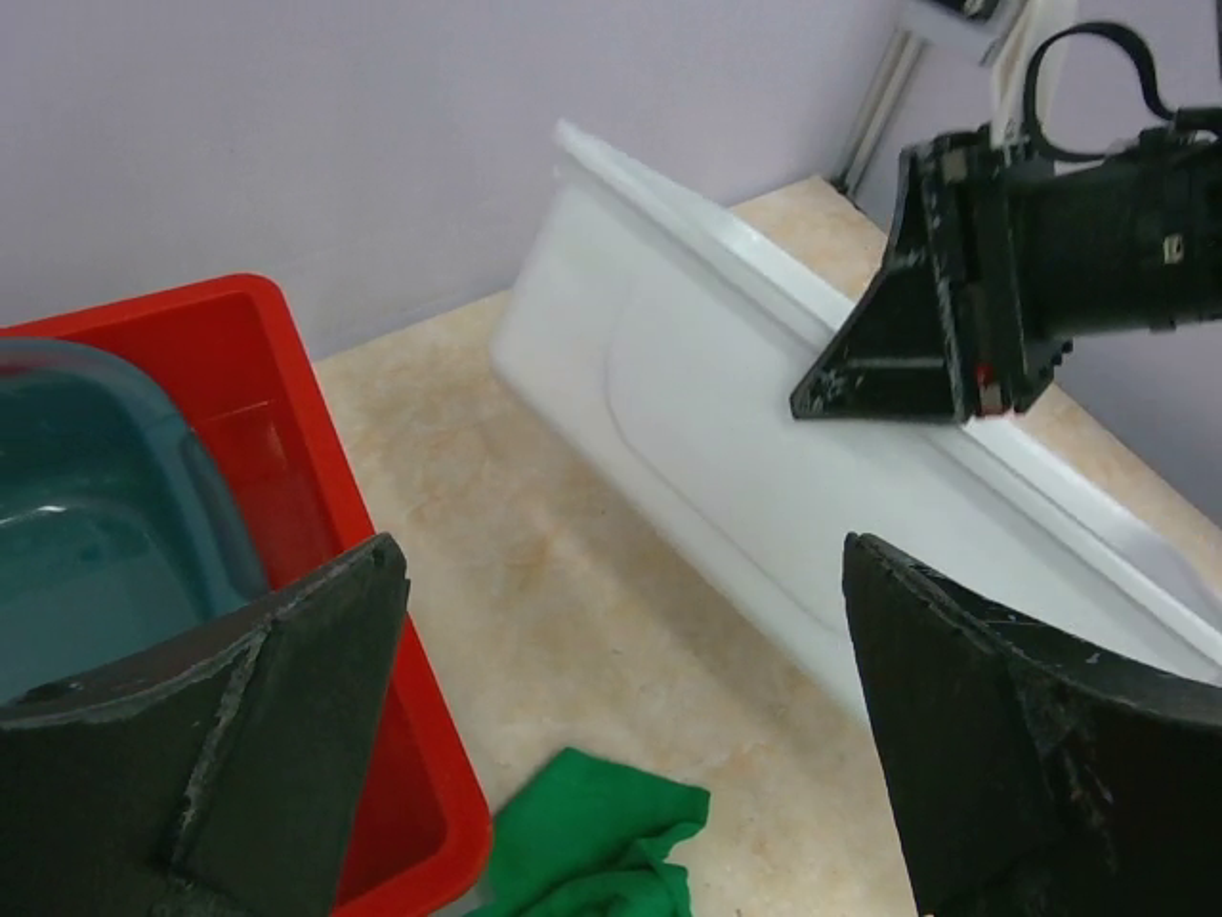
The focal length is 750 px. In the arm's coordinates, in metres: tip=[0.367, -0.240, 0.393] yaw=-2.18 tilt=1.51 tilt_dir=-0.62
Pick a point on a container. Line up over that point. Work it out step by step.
Container: at (726, 440)
Spot straight below the gripper: (560, 853)
Offset right in the image ≈ 0.064 m
Offset up in the image ≈ 0.147 m
Image right, in the arm's axes = (cos(yaw), sin(yaw)) = (cos(-2.18), sin(-2.18)) = (-0.572, -0.820)
Image up, in the arm's axes = (-sin(yaw), cos(yaw)) = (0.820, -0.572)
Move = offset right × image right + offset up × image up = 0.064 × (-0.572, -0.820) + 0.147 × (0.820, -0.572) = (0.084, -0.137) m
Goal = tip + move = (0.367, -0.240) + (0.084, -0.137) = (0.451, -0.377) m
Distance to move = √(0.084² + (-0.137)²) = 0.161 m
Lined up already (within 0.02 m)? 0.161 ≥ 0.02, so no
